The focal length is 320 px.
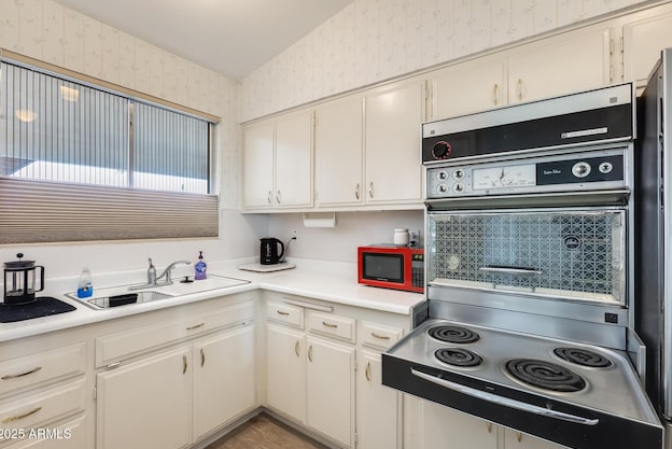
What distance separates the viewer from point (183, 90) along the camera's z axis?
8.34 feet

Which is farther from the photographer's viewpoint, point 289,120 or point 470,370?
point 289,120

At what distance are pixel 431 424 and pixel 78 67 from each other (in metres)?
2.83

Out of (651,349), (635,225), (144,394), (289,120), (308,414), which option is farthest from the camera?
(289,120)

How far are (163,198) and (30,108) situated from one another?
895 mm

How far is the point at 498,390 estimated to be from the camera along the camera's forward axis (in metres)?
1.00

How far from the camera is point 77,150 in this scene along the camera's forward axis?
2031mm

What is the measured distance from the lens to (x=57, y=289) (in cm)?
190

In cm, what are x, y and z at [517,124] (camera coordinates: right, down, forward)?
(81, -44, 139)

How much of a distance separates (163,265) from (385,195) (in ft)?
5.77

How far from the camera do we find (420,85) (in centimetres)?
193

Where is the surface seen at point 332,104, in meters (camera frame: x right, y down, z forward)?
(-0.03, -0.89, 2.34)

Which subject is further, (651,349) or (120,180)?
(120,180)

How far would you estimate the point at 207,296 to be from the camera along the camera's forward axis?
1.91 m

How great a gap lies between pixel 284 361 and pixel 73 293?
1.35 m

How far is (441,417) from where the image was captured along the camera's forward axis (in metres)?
1.42

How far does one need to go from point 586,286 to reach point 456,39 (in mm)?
1439

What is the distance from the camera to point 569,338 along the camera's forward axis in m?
1.32

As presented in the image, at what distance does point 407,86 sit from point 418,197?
27.7 inches

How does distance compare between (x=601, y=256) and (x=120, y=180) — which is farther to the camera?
(x=120, y=180)

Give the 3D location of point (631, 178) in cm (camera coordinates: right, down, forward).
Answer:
(113, -18, 119)

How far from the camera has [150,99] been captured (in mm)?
2347

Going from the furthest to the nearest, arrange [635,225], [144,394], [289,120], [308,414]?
[289,120] → [308,414] → [144,394] → [635,225]
